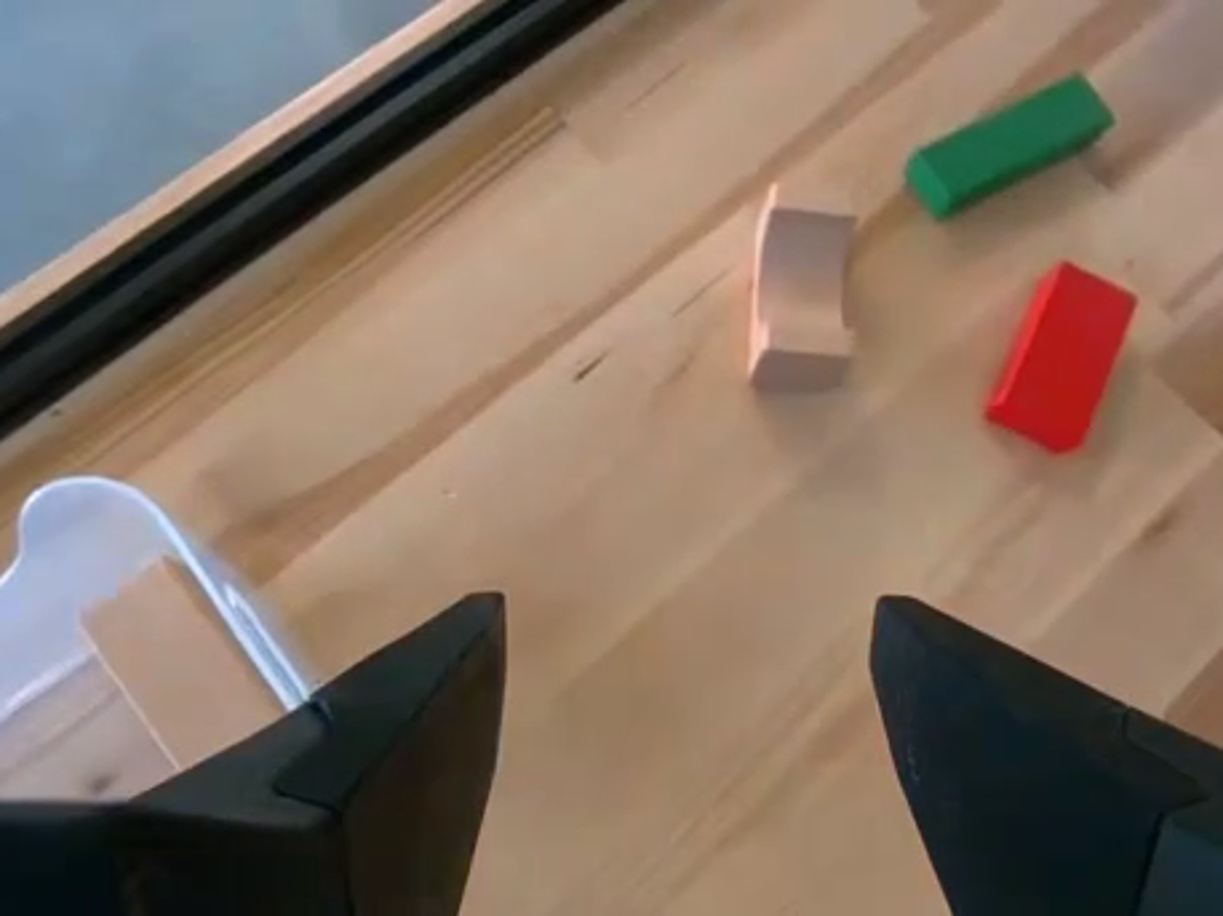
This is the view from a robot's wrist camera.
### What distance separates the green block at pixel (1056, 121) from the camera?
0.319 metres

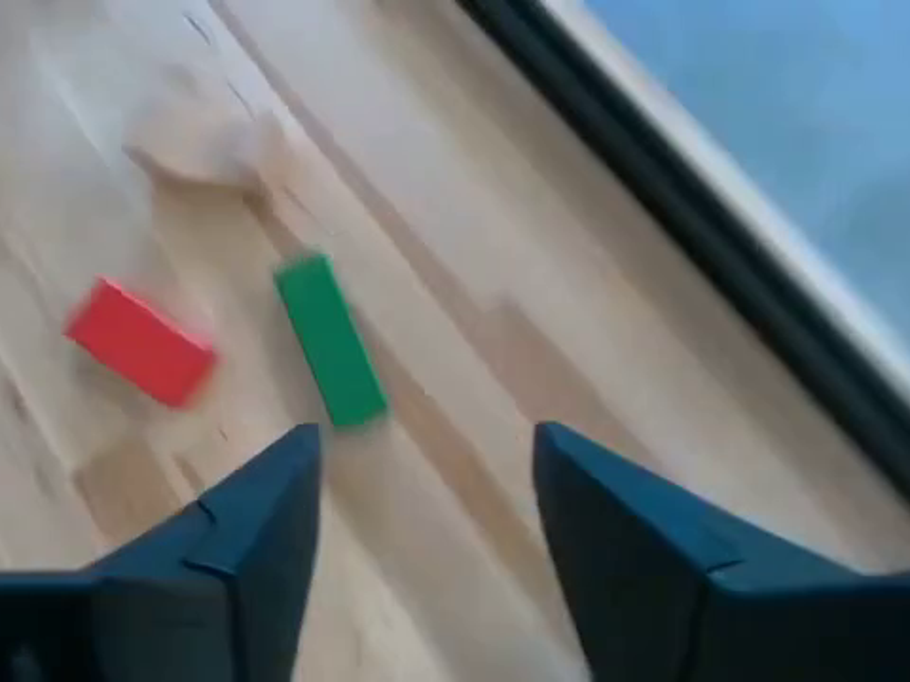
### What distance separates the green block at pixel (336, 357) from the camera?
0.261 metres

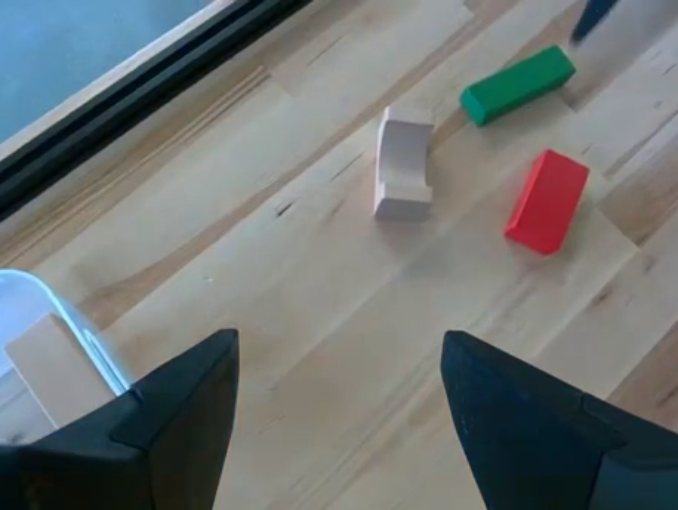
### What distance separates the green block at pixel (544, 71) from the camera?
0.320 metres

